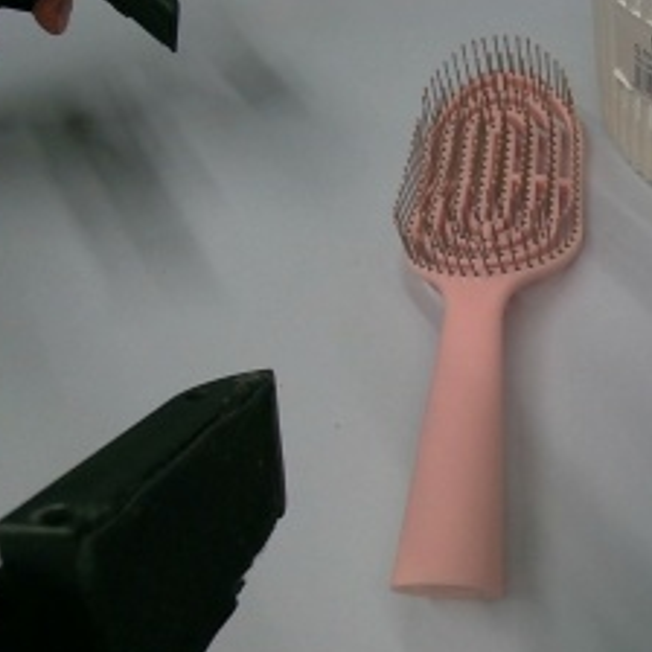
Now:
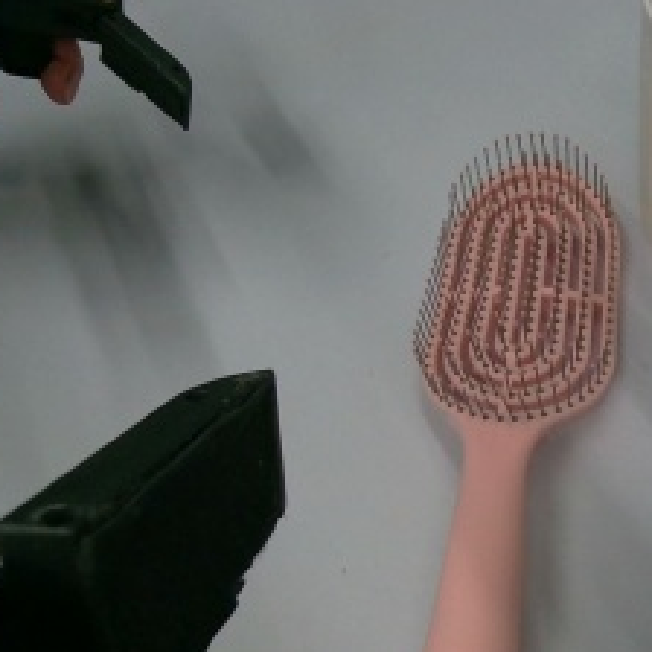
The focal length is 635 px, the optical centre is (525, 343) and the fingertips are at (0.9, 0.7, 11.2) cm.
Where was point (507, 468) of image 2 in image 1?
[484, 311]
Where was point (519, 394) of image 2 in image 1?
[494, 255]
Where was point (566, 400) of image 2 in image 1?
[537, 258]
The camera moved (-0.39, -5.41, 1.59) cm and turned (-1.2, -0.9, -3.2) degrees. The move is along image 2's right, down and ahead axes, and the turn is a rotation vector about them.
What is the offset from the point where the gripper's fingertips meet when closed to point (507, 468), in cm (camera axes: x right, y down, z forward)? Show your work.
In image 1: (484, 311)
Lens distortion: small
With the camera's turn undone = (484, 311) rotated by (1.2, 0.9, 3.2) degrees = (496, 296)
Shift in y = 296 - 468 = -172 px
Pixels from centre = 296 - 343 = -47 px
Depth = (focal length · move down - pixels from centre · move ahead) / shift = (635 · (-5.41) - (-47) · 1.59) / (-172) = (-3435.35 - (-74.73)) / (-172) = -3360.62 / (-172) = 19.5 cm
Right of the camera = (x - centre x) · depth / focal length = (507 - 525) · 19.5 / 635 = -0.6 cm
Down from the camera = (y - centre y) · depth / focal length = (468 - 343) · 19.5 / 635 = 3.8 cm
Offset = (right, down, depth) - fingertips = (-0.6, 3.8, 19.5) - (0.9, 0.7, 11.2) = (-1.5, 3.1, 8.3) cm
If I closed now, would that point be between the fingertips? no
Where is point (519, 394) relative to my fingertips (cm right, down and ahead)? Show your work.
In image 1: (494, 255)
Lens distortion: small
With the camera's turn undone = (494, 255) rotated by (1.2, 0.9, 3.2) degrees = (509, 240)
Shift in y = 240 - 394 = -154 px
Pixels from centre = 240 - 343 = -103 px
Depth = (focal length · move down - pixels from centre · move ahead) / shift = (635 · (-5.41) - (-103) · 1.59) / (-154) = (-3435.35 - (-163.77)) / (-154) = -3271.58 / (-154) = 21.2 cm
Right of the camera = (x - centre x) · depth / focal length = (519 - 525) · 21.2 / 635 = -0.2 cm
Down from the camera = (y - centre y) · depth / focal length = (394 - 343) · 21.2 / 635 = 1.7 cm
Offset = (right, down, depth) - fingertips = (-0.2, 1.7, 21.2) - (0.9, 0.7, 11.2) = (-1.1, 1.0, 10.0) cm
If I closed now, would that point be between the fingertips? no
